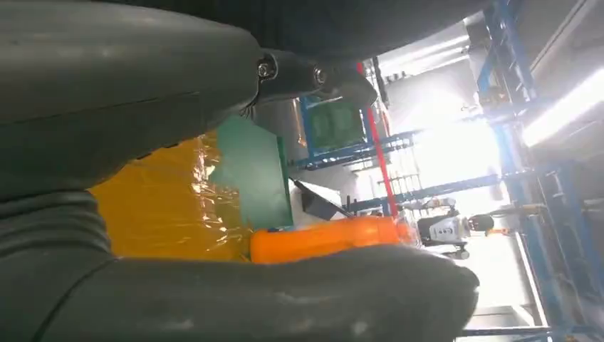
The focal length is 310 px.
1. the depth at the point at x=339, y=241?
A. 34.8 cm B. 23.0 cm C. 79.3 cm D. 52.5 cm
D.
